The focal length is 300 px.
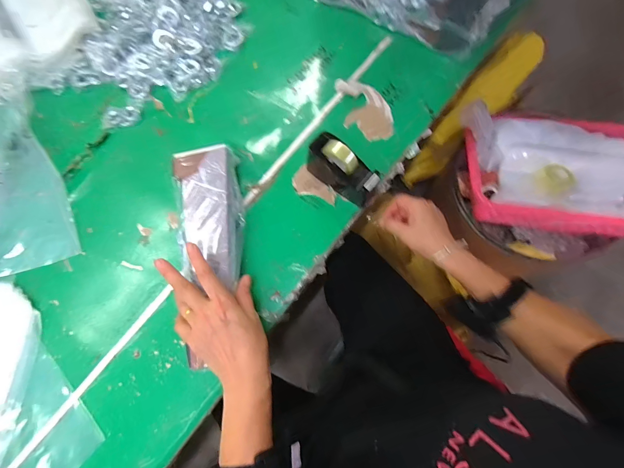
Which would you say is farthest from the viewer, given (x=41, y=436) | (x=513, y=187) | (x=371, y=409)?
(x=513, y=187)

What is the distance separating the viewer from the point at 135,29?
547 millimetres

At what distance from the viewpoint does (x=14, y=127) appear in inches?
20.21

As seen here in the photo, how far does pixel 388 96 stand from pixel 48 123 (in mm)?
600

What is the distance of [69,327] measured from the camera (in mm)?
435

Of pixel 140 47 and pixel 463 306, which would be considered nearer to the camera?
pixel 463 306

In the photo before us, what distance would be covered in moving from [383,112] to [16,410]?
69.0cm

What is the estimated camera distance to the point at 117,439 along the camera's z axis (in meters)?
0.393

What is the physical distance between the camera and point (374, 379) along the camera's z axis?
1.799 feet

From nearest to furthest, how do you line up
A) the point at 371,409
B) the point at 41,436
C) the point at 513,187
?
1. the point at 41,436
2. the point at 371,409
3. the point at 513,187

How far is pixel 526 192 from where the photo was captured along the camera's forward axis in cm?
58.5

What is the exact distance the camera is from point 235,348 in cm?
34.0

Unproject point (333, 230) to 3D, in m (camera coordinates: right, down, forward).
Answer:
(0.033, -0.005, 0.458)

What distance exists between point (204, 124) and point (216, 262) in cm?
25.9

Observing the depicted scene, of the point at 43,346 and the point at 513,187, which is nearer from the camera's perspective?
the point at 43,346

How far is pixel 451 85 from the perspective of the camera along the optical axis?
0.522 m

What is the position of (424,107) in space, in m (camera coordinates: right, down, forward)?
(0.190, -0.214, 0.508)

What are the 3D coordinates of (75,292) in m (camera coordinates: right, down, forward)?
(-0.351, 0.087, 0.446)

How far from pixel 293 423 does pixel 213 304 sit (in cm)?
31.7

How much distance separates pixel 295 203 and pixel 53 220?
1.298 feet

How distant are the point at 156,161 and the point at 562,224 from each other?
0.756 metres

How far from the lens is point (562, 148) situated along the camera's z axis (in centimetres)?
56.3

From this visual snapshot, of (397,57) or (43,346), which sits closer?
(43,346)
